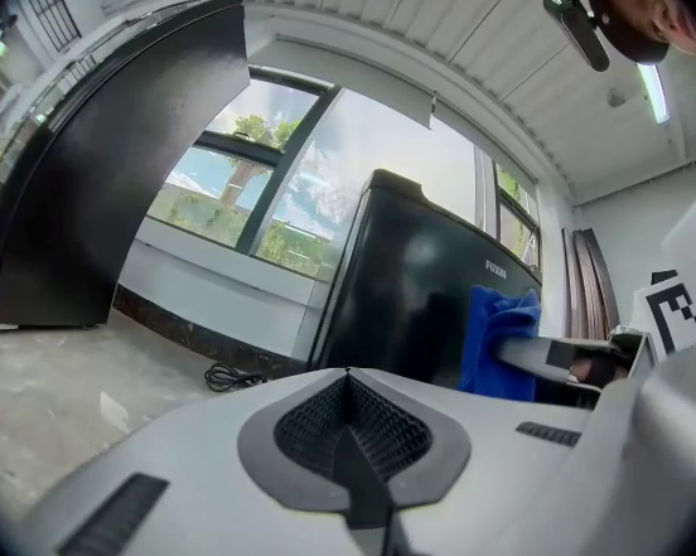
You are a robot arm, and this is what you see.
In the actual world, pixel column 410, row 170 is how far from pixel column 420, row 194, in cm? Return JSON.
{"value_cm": 132.9}
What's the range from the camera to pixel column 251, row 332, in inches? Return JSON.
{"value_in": 24.2}
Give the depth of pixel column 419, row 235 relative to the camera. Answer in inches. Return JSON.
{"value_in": 8.4}
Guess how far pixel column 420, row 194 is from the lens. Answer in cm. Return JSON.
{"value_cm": 22.2}
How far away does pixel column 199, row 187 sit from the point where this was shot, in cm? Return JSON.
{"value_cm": 92.2}
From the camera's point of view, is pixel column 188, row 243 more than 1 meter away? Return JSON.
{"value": false}
